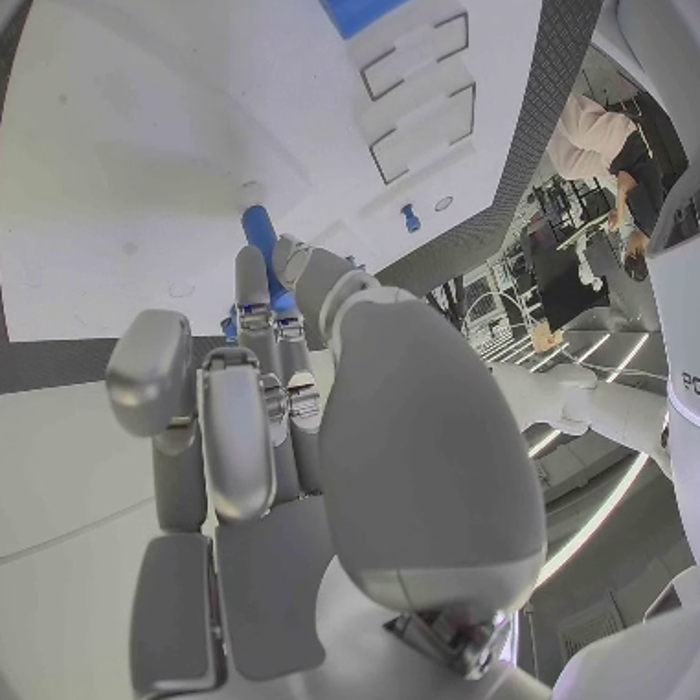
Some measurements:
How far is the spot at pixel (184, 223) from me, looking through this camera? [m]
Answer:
About 0.129 m.
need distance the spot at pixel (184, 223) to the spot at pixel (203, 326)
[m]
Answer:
About 0.156 m.
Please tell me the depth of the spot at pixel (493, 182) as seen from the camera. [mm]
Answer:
About 245 mm.
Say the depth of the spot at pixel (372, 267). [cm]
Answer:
About 32.9 cm.
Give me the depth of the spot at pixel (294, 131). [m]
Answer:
About 0.113 m.
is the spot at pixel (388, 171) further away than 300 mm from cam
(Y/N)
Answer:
N.
